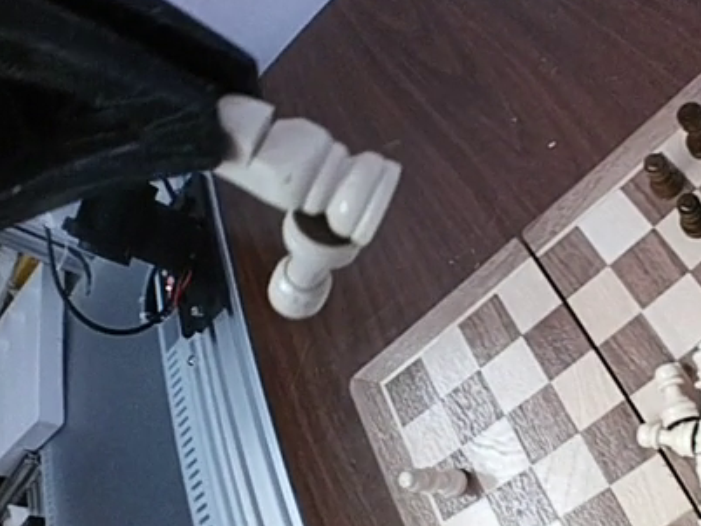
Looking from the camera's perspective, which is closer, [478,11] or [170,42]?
[170,42]

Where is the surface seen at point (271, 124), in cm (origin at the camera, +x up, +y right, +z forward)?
(2.4, -1.4, 10.3)

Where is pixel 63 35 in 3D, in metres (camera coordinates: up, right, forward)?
(0.038, -0.050, 0.088)

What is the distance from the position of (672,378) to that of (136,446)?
0.524m

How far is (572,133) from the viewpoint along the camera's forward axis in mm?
342

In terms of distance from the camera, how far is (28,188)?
0.371 feet

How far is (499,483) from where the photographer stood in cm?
27.8

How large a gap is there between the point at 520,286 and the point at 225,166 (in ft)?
0.767

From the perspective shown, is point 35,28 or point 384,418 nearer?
point 35,28

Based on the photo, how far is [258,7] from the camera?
0.643m

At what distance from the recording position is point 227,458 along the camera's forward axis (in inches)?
18.42

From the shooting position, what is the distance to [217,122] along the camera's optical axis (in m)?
0.096

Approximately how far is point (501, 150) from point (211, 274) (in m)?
0.309

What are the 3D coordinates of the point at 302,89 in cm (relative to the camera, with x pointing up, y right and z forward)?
(17.4, -5.0, 58.0)

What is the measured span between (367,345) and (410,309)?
4.2 cm

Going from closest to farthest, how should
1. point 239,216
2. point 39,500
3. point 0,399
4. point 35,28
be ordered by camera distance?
point 35,28, point 239,216, point 39,500, point 0,399

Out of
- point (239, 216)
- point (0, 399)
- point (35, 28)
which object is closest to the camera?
point (35, 28)

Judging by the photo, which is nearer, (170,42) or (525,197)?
(170,42)

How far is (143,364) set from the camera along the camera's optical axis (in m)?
0.616

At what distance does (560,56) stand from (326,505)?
34.6 cm

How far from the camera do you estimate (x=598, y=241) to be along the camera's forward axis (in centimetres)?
28.2

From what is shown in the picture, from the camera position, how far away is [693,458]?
215 millimetres

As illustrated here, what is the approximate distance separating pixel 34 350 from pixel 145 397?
310 millimetres
